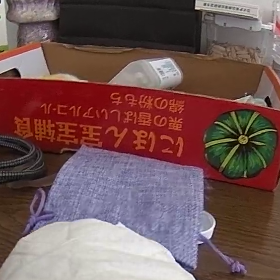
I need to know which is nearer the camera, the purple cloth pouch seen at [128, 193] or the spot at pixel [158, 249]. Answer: The spot at pixel [158, 249]
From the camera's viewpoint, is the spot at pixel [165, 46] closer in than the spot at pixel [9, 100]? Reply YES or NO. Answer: NO
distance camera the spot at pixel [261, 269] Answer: 0.211m
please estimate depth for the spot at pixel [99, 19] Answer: 0.663m
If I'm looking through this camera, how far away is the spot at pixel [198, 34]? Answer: 0.636m
